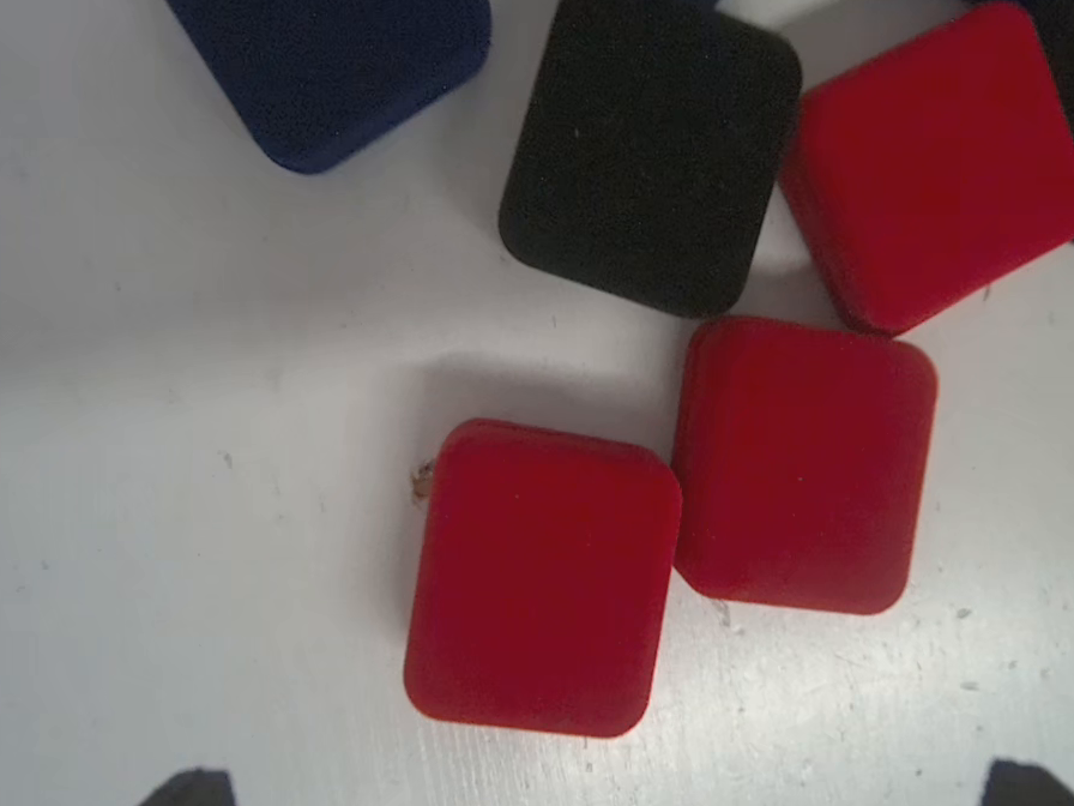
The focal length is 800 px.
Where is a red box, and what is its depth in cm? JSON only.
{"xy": [551, 509], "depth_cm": 17.5}
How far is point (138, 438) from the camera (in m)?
0.185
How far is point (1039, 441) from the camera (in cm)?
21.5
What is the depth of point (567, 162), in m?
0.177
